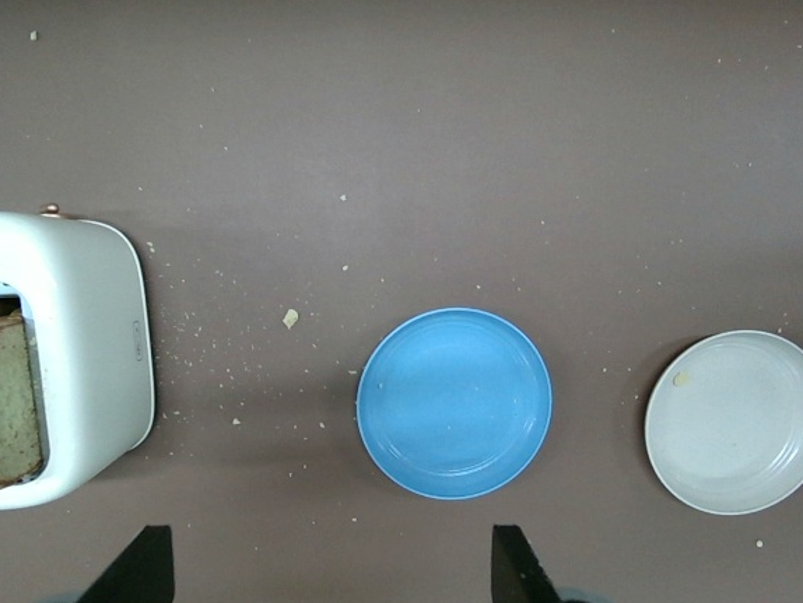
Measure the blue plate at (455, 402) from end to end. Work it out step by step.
Physical size ≈ 19.7 cm
Opposite edges: (357, 403), (550, 403)
Size in pixels = 550 − 357 = 193 px
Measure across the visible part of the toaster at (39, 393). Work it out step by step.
Physical size ≈ 21.2 cm
Opposite edges: (20, 213), (51, 499)
Size in pixels = √((51 − 20)² + (499 − 213)²) = 288 px
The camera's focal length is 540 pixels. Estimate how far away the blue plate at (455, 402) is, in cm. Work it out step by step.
Depth = focal length × physical size / size in pixels = 540 × 19.7 / 193 = 55.1 cm
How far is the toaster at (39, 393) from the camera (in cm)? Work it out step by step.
Depth = focal length × physical size / size in pixels = 540 × 21.2 / 288 = 39.8 cm
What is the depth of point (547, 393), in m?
0.550
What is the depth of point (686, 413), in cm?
57.2
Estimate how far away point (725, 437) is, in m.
0.578
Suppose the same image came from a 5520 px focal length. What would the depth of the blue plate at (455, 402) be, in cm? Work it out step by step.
Depth = focal length × physical size / size in pixels = 5520 × 19.7 / 193 = 563.4 cm
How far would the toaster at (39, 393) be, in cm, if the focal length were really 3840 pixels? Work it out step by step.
Depth = focal length × physical size / size in pixels = 3840 × 21.2 / 288 = 282.7 cm
